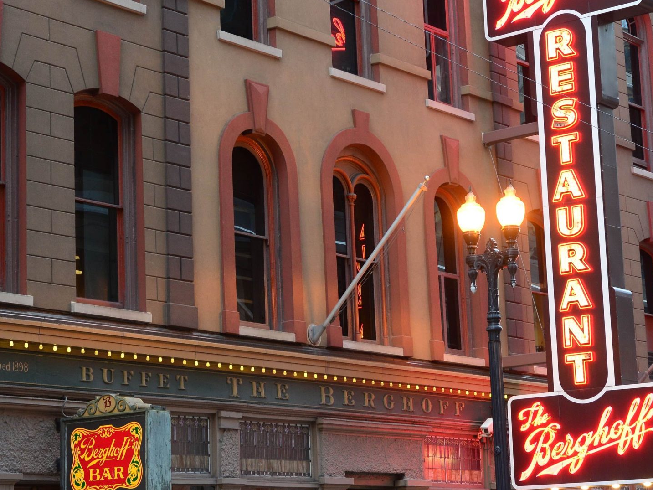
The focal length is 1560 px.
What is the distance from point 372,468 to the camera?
2433 cm

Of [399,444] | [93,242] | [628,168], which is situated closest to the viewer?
[93,242]

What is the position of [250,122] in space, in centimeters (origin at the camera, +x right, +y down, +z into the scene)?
(-112, -182, 2315)

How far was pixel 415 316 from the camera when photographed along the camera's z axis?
25.8 metres

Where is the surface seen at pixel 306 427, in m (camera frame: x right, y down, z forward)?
(-0.29, 2.72, 23.34)

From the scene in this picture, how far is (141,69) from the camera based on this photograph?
21669 millimetres

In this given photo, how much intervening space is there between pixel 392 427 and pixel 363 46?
6337 millimetres

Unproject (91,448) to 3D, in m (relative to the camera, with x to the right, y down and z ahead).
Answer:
(-2.85, 2.46, 19.07)

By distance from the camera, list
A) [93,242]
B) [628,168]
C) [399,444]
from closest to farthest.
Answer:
[93,242] < [399,444] < [628,168]

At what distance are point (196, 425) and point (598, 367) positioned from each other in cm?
771

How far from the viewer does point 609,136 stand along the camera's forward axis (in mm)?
27490

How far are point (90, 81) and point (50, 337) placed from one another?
3.65 metres

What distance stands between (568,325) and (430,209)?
3.05 meters

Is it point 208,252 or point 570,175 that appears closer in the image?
point 208,252

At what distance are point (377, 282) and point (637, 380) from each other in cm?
514

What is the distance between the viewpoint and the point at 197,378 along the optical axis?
2150 cm

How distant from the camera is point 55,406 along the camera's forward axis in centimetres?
1949

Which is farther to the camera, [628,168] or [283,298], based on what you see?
[628,168]

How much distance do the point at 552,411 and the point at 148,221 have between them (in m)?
8.45

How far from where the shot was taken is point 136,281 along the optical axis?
21.1 meters

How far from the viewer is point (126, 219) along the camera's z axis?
21.3 m

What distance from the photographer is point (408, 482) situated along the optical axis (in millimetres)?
24838

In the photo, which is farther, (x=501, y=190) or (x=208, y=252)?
(x=501, y=190)
